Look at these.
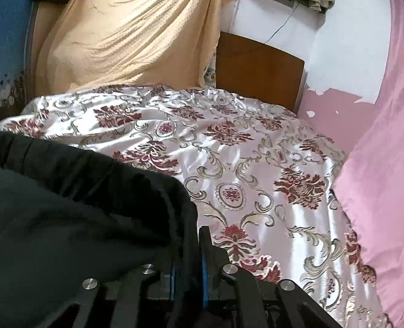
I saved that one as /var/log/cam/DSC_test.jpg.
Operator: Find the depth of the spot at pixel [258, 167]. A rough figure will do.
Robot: about 19 inches
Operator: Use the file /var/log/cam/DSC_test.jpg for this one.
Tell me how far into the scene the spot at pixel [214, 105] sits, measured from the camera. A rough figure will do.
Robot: about 40 inches
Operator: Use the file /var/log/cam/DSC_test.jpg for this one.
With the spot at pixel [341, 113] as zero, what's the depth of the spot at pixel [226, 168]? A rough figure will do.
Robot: about -18 inches
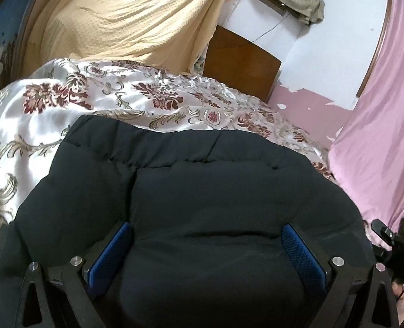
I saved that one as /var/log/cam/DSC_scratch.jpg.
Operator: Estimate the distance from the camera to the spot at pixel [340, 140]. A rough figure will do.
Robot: about 27 inches
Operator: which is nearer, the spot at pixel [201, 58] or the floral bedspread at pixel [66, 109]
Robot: the floral bedspread at pixel [66, 109]
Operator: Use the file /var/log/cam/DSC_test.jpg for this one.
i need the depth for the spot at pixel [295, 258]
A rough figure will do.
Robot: about 10 inches
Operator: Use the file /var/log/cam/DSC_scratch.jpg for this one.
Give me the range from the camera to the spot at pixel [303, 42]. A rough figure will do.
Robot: about 48 inches
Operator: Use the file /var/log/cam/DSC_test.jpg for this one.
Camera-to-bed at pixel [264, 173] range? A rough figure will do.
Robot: about 18 inches
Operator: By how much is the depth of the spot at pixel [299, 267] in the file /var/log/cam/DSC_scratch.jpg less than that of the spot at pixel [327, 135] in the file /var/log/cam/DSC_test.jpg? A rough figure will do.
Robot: 36 inches
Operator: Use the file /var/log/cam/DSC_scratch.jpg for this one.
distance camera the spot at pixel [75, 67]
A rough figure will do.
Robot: about 12 inches
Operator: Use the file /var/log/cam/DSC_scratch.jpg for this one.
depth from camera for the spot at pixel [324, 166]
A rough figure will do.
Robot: about 24 inches
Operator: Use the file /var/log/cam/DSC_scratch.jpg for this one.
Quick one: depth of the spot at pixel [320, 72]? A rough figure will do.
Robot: about 41 inches
